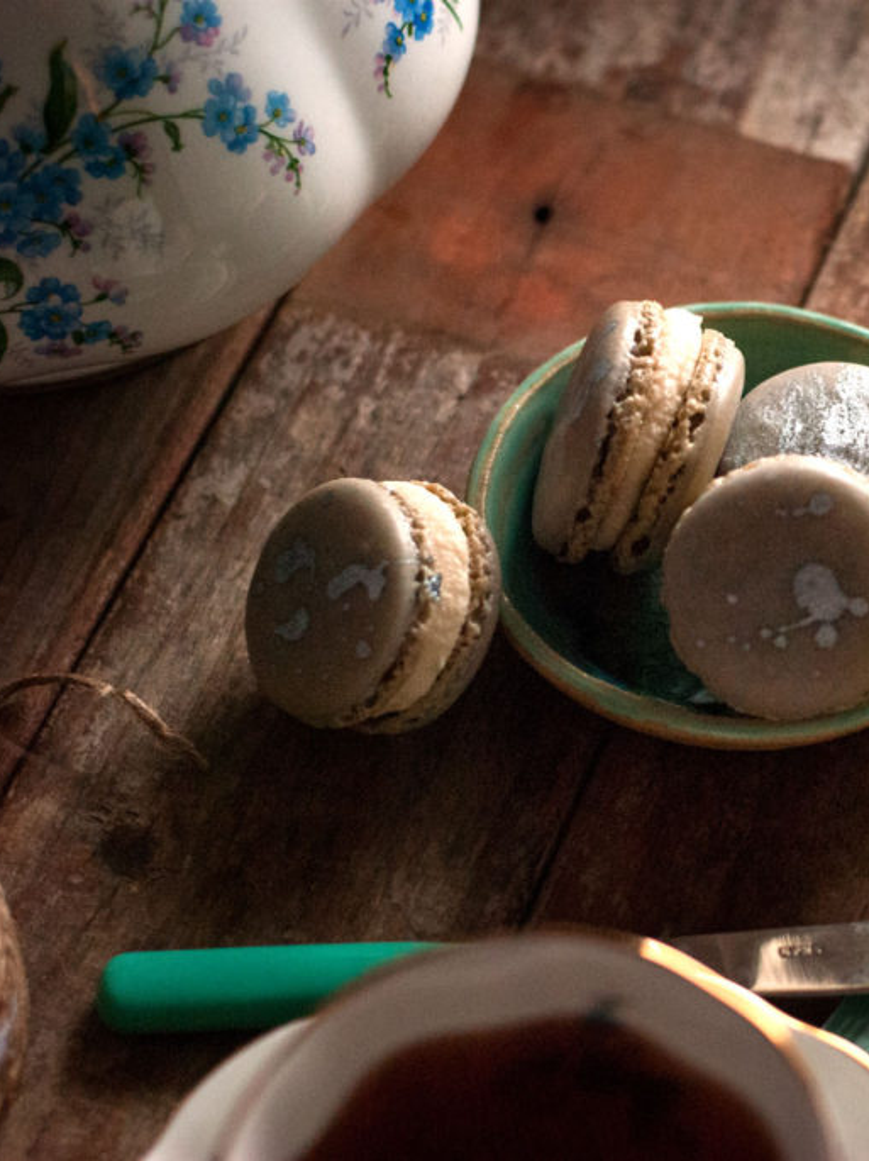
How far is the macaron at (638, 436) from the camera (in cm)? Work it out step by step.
Opposite edges: (658, 303), (569, 563)
Actual span ≈ 4.8 cm
Span in pixels = √((658 - 569)² + (563 - 303)²) = 275 px
Focal length ≈ 3550 px
Distance from the camera = focal length · actual span / span in pixels = 3550 · 4.8 / 275 = 62.0 cm
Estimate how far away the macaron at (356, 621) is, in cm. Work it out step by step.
Opposite edges: (243, 609), (497, 608)
Actual span ≈ 4.3 cm
Span in pixels = √((497 - 243)² + (609 - 608)²) = 254 px
Distance from the camera = focal length · actual span / span in pixels = 3550 · 4.3 / 254 = 60.1 cm
